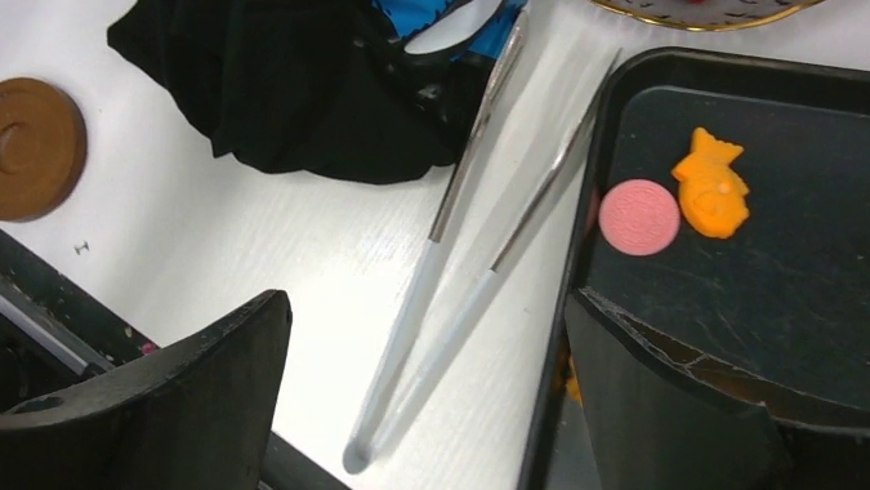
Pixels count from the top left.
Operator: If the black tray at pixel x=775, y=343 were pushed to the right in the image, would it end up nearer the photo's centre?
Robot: no
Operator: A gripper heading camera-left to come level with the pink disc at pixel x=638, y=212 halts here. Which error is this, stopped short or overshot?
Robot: overshot
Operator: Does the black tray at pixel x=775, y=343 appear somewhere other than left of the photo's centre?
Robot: yes
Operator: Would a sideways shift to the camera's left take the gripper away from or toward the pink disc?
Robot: away from
